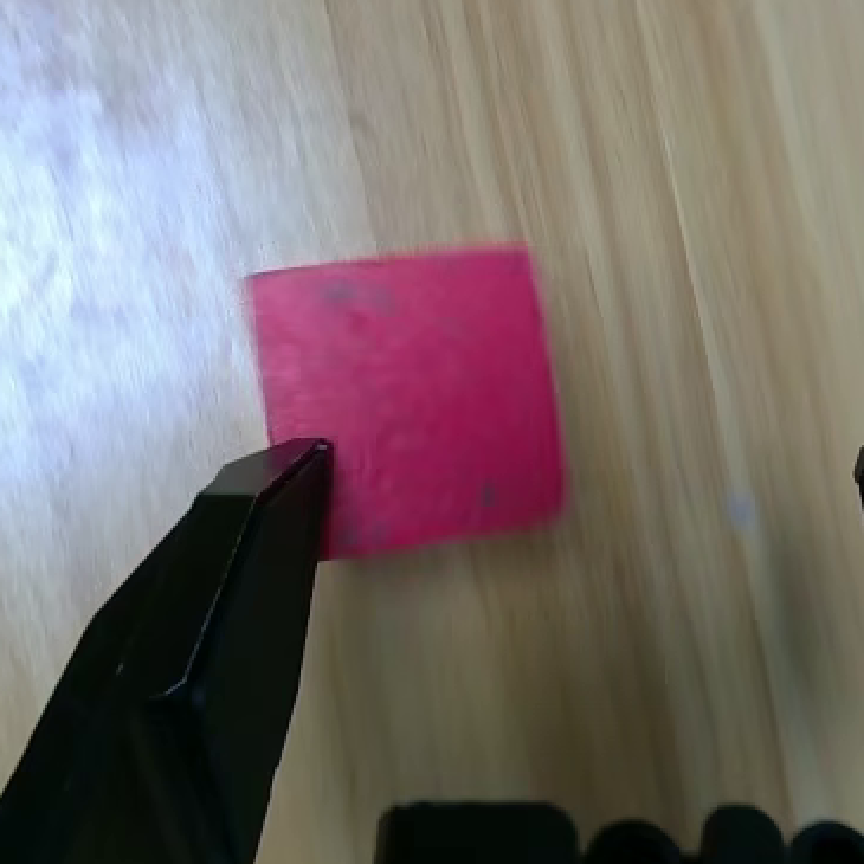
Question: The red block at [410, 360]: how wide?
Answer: About 4.0cm across.

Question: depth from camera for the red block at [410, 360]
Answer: Around 13.2cm.

